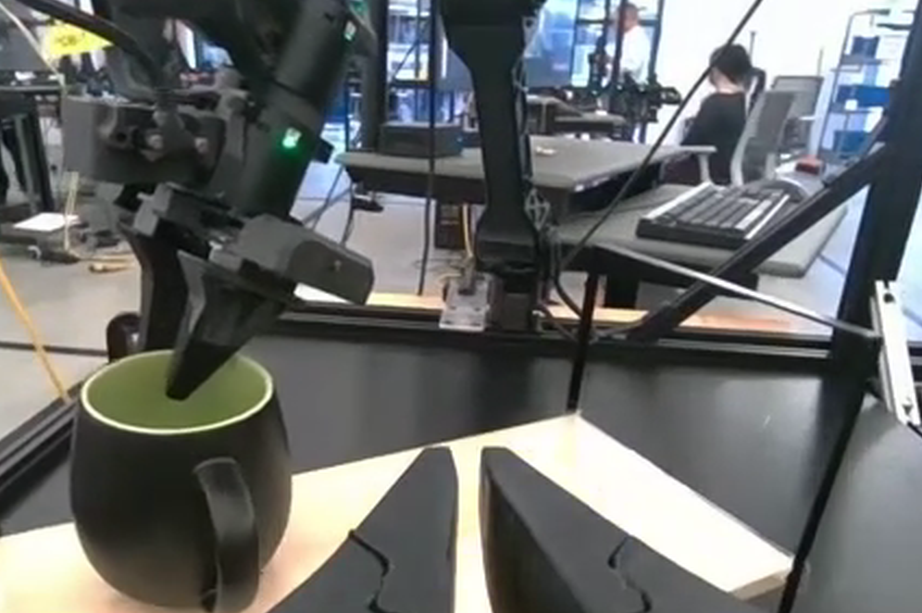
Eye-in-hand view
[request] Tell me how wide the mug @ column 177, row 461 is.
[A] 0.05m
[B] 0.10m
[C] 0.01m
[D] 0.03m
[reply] B
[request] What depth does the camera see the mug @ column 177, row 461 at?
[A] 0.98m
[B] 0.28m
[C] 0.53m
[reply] B
